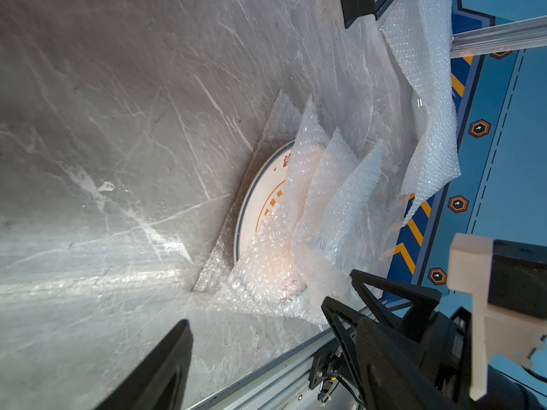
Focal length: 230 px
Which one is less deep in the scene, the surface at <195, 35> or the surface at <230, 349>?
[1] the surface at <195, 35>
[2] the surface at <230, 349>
1
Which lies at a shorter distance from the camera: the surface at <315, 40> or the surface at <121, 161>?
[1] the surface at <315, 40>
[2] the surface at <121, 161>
2
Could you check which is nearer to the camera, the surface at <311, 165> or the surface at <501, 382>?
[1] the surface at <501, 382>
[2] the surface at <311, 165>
1
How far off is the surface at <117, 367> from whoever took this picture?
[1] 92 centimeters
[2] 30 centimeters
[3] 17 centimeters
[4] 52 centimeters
3
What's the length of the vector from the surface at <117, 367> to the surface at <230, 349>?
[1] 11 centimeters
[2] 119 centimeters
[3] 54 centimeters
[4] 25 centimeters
1
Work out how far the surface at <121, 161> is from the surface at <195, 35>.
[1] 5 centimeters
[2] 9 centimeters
2
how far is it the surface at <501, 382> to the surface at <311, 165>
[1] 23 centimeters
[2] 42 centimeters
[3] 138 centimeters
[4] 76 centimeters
1
